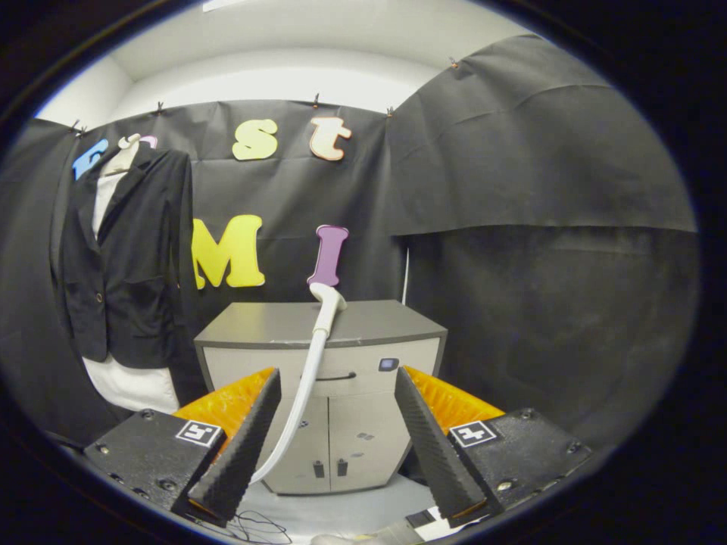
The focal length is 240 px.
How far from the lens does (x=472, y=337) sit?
0.643 metres

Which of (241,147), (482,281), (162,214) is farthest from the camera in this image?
(241,147)

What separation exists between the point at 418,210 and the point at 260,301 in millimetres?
710

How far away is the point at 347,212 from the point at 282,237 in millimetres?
297

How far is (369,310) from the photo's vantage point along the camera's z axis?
0.622 metres

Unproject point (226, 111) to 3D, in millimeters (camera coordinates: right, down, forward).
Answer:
(-605, -867, 738)

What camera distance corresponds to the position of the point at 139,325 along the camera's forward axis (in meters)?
0.352

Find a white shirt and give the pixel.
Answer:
[132, 384]

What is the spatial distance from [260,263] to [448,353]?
0.785 meters

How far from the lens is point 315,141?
88.4 centimetres

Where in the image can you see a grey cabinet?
(321, 378)

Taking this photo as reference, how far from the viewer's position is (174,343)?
431 millimetres

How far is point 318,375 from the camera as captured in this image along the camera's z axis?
43.0cm

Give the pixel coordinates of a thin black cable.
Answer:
(253,522)

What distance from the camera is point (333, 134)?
902 mm

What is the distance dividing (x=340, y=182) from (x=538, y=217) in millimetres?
790

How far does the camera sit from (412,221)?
85.8 cm

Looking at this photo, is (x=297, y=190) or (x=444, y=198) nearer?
(x=444, y=198)

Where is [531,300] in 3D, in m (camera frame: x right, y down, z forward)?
(0.389, 0.070, 0.457)

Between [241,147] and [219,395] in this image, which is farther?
[241,147]

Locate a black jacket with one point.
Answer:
[128, 257]
